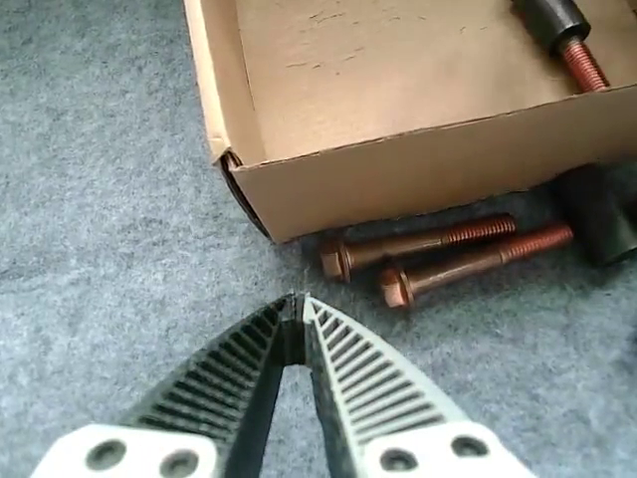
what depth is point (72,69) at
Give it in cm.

about 19.9 centimetres

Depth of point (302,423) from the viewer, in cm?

about 14.5 centimetres

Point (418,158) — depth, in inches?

about 4.9 inches

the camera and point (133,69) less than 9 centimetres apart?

no

